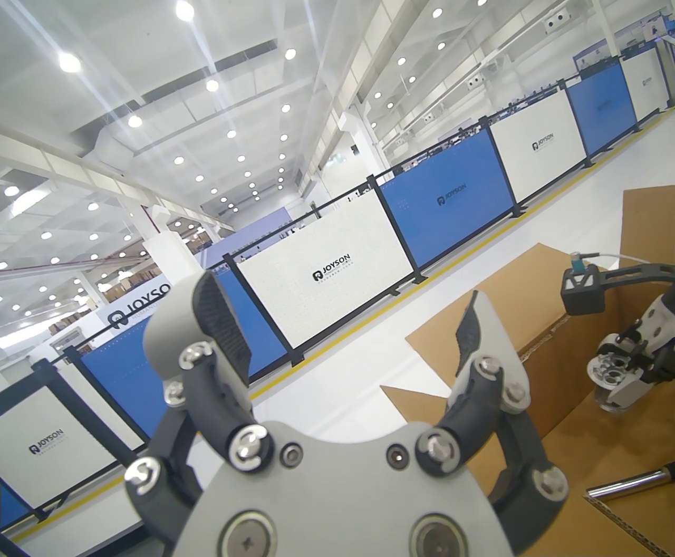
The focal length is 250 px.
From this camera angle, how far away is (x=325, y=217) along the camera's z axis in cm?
234.7

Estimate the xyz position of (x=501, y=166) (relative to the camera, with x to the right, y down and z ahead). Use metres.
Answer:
(1.725, -1.232, 2.705)

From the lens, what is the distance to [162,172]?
9.802 m

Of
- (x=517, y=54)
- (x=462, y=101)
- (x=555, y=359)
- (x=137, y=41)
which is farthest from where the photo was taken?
(x=462, y=101)

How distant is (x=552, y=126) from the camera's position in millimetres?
2796

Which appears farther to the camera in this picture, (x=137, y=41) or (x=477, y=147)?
(x=137, y=41)

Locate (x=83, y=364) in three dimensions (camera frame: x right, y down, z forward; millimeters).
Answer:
(-2073, 677, 1866)

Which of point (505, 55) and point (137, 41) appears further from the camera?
point (505, 55)

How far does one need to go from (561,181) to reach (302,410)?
386.4cm

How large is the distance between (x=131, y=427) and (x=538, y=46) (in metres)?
13.806

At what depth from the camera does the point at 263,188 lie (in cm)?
1220.0

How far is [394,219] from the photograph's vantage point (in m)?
2.506

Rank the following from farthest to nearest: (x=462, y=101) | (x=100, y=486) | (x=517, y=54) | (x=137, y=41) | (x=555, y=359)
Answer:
(x=462, y=101), (x=517, y=54), (x=137, y=41), (x=100, y=486), (x=555, y=359)

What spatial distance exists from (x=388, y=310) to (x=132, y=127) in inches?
395.96

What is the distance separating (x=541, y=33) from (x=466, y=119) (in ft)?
11.986

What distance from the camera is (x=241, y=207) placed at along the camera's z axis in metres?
12.148

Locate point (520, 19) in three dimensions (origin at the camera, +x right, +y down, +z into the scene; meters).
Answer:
(6.034, -8.955, 7.640)

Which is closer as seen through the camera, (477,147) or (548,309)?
(548,309)

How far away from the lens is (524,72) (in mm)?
8524

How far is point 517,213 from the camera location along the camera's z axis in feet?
9.258

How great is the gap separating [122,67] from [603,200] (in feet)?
32.228

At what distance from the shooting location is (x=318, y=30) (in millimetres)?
7501

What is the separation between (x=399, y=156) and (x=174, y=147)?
385.98 inches
